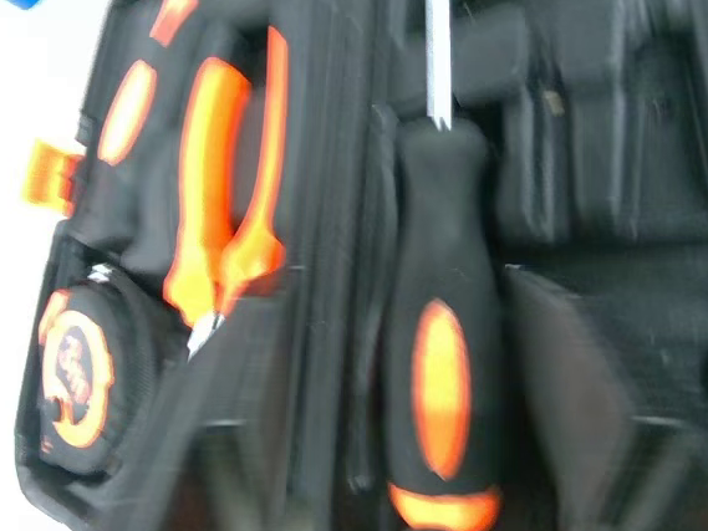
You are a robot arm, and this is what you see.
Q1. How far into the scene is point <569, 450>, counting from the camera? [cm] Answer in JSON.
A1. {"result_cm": 7}

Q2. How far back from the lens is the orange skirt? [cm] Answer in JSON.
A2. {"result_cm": null}

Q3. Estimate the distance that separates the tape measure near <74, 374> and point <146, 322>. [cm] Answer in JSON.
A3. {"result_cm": 3}

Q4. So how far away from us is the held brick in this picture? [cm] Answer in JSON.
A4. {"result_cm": null}

